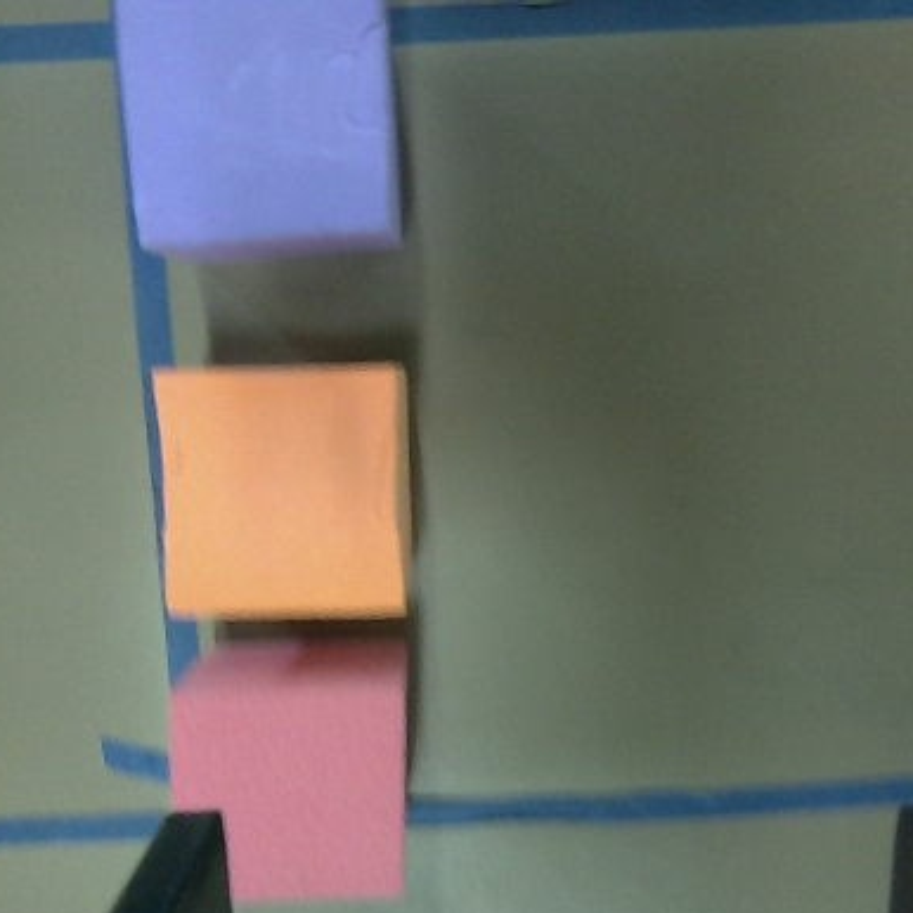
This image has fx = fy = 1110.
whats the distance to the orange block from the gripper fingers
14.5 cm
